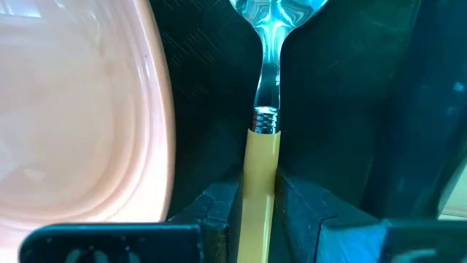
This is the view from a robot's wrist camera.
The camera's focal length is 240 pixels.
Query: If the end effector should aim straight at the spoon, what in-plane move is needed?
Options: right by 0 cm, then up by 6 cm | right by 0 cm, then down by 6 cm
Result: right by 0 cm, then up by 6 cm
